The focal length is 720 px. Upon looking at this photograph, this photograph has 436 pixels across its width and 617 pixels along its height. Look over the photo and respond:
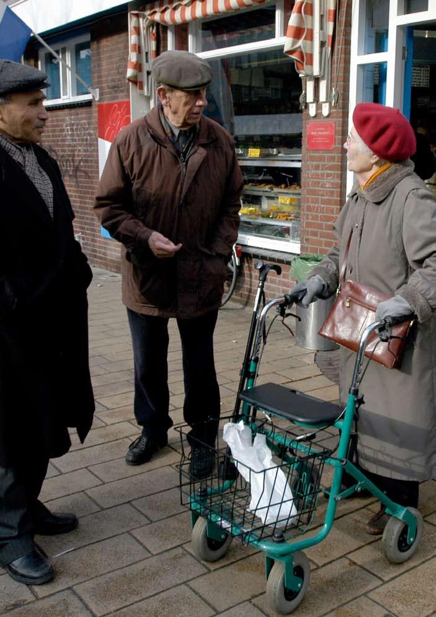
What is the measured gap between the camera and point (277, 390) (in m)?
3.07

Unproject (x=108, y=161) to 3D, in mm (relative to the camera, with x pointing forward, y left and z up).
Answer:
(3764, 568, 767)

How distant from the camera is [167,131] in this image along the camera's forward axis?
3721 millimetres

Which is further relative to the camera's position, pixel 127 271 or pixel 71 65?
pixel 71 65

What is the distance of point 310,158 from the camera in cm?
682

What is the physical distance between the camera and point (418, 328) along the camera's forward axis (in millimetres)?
3041

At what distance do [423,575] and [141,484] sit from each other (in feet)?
5.01

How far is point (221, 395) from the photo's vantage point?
5.19 metres

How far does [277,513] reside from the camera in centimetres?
270

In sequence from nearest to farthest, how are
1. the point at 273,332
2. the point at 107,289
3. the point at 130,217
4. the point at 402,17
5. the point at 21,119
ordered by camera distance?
the point at 21,119 → the point at 130,217 → the point at 402,17 → the point at 273,332 → the point at 107,289

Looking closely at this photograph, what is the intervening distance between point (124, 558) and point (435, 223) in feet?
6.38

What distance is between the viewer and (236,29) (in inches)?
309

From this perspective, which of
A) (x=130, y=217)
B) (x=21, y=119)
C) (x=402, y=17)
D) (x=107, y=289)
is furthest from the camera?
(x=107, y=289)

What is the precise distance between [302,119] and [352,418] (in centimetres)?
492

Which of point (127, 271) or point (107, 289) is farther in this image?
point (107, 289)

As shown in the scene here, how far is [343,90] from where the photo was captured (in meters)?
6.34

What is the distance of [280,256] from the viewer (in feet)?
24.5

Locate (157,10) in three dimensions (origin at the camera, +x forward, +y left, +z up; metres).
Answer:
(8.31, 0.69, 3.43)

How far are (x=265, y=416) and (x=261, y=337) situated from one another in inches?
23.8

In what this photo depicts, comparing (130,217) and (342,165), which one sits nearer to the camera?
(130,217)

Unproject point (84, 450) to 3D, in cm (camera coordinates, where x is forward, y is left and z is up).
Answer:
(428, 79, -84)

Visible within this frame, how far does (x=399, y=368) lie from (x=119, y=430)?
6.95ft

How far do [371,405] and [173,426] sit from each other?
5.87 ft
